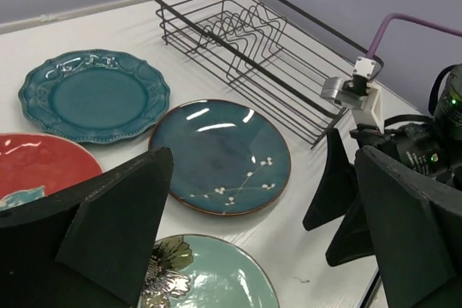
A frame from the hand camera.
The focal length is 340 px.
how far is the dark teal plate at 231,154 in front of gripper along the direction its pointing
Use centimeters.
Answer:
20.0 cm
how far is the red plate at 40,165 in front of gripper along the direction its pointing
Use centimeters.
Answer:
12.7 cm
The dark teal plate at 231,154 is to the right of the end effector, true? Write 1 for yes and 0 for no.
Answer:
0
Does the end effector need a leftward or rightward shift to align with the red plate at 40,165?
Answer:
left
